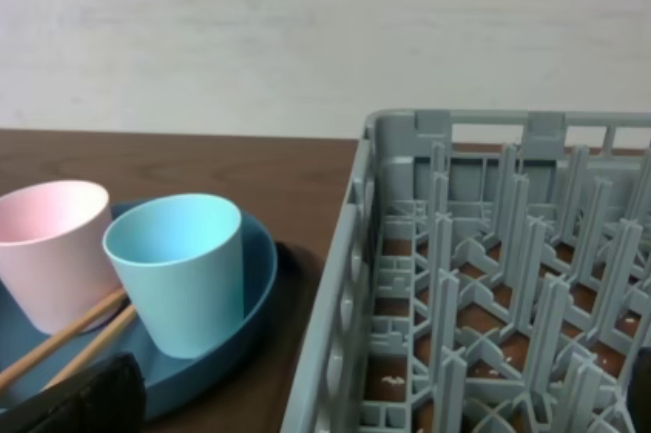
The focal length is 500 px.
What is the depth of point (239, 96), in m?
0.610
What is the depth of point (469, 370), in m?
0.300
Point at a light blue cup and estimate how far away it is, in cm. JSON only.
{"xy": [172, 242], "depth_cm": 31.6}
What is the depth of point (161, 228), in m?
0.312
